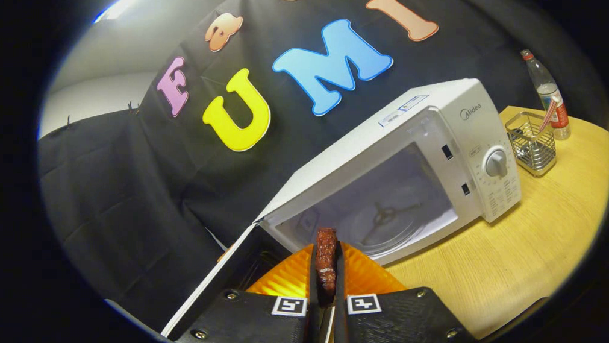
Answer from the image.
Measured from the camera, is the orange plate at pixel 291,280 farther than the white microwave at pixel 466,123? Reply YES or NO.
NO.
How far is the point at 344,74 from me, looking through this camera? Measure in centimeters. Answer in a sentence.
The estimated depth of the point at 344,74 from the camera is 57.1 cm.
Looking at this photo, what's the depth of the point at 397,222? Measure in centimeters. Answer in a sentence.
The z-distance from the camera to the point at 397,222 is 33.4 cm.
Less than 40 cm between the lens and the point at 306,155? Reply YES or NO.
NO.
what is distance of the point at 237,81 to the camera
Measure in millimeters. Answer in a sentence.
The point at 237,81 sits 688 mm from the camera.
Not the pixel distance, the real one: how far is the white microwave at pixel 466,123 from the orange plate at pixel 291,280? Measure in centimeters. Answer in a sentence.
The distance from the white microwave at pixel 466,123 to the orange plate at pixel 291,280 is 23.0 cm.
